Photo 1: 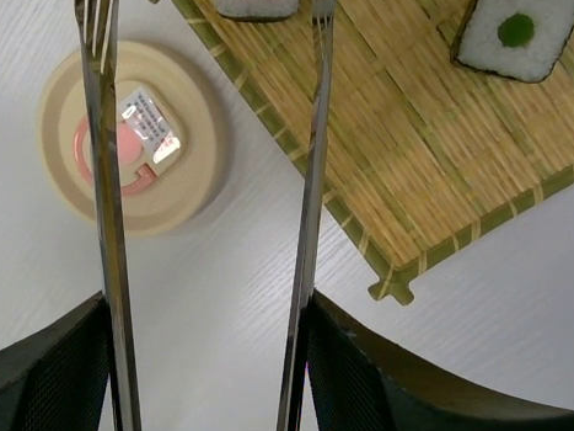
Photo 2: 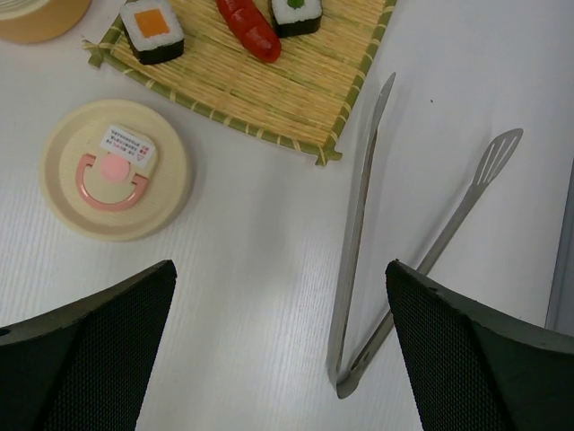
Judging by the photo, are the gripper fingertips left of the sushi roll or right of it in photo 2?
Right.

